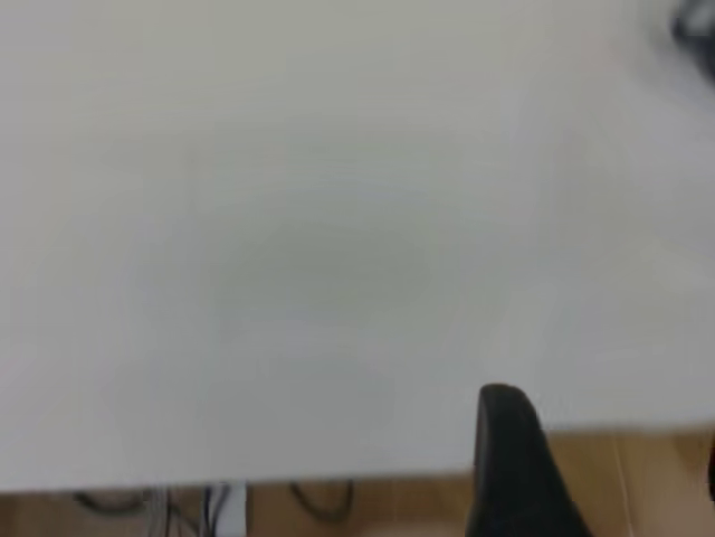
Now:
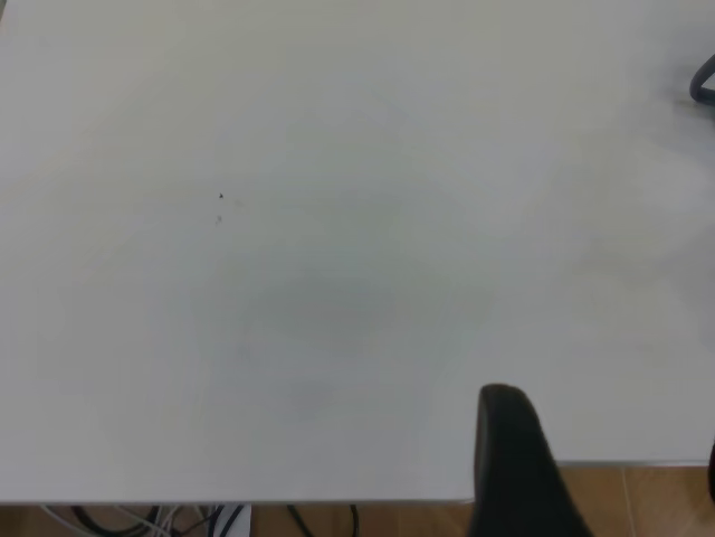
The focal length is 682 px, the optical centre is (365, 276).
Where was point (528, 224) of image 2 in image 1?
[511, 183]
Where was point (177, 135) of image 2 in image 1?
[144, 103]
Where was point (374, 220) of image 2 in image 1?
[354, 186]
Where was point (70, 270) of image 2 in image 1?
[42, 250]
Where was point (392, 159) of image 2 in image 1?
[370, 121]
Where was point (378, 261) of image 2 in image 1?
[359, 228]
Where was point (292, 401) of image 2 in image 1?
[277, 375]
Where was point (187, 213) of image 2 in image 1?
[159, 185]
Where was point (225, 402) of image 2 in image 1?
[209, 379]
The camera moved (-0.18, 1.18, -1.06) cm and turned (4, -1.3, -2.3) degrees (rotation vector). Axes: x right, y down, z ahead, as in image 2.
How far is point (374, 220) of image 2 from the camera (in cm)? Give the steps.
Same point in image 1: (354, 186)
Lens distortion: small
Corrected for the turn = (354, 186) rotated by (-4, 1.3, 2.3) degrees = (372, 234)
Parallax in y = 234 - 220 = 14 px
Pixels from centre = 234 - 276 = -42 px
Depth = (focal length * move down - pixels from centre * move ahead) / parallax = (682 * 1.18 - (-42) * (-1.06)) / 14 = (804.76 - 44.52) / 14 = 760.24 / 14 = 54.3 cm
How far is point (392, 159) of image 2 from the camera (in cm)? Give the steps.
Same point in image 1: (370, 121)
Lens distortion: small
Corrected for the turn = (370, 121) rotated by (-4, 1.3, 2.3) degrees = (391, 171)
Parallax in y = 171 - 159 = 12 px
Pixels from centre = 171 - 276 = -105 px
Depth = (focal length * move down - pixels from centre * move ahead) / parallax = (682 * 1.18 - (-105) * (-1.06)) / 12 = (804.76 - 111.3) / 12 = 693.46 / 12 = 57.8 cm
